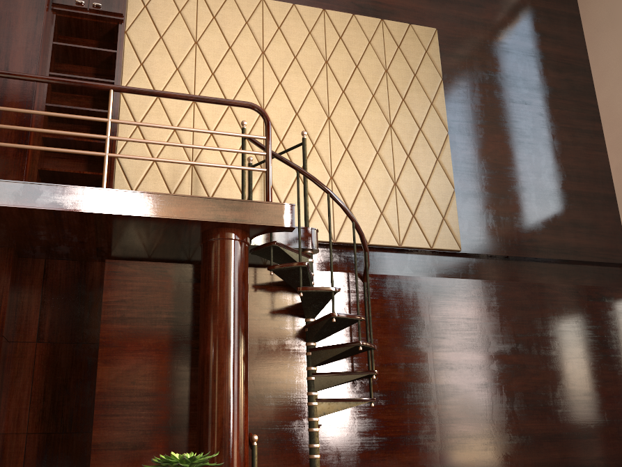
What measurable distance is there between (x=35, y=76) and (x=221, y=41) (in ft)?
6.72

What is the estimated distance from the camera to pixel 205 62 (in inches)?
212

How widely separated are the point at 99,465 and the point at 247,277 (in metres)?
1.44

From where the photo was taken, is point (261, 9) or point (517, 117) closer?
point (261, 9)

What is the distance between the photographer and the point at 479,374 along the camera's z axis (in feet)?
15.1

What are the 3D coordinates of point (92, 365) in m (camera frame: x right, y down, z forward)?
(-1.55, 0.93, 4.32)

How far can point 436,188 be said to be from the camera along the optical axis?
5691mm

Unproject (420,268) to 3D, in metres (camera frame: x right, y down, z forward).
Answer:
(0.97, 0.31, 5.48)

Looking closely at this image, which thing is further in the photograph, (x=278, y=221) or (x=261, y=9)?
(x=261, y=9)

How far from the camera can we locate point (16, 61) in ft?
14.5

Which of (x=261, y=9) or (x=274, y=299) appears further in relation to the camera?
(x=261, y=9)

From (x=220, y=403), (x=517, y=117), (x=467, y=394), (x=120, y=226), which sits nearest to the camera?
(x=220, y=403)

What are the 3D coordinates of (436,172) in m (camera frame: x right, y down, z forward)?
(1.16, -0.56, 5.75)

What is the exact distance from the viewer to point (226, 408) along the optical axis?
359 cm

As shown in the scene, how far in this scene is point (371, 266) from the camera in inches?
211

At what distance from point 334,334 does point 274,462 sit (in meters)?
0.95

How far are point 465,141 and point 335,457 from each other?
10.9 feet

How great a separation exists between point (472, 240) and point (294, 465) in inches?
107

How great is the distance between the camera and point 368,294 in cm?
430

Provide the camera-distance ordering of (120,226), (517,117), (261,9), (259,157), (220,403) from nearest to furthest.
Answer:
(220,403) < (120,226) < (259,157) < (261,9) < (517,117)

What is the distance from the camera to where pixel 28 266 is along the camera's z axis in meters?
4.40

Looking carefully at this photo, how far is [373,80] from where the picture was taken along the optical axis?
5867 mm

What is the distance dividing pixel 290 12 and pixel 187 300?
3.13 metres
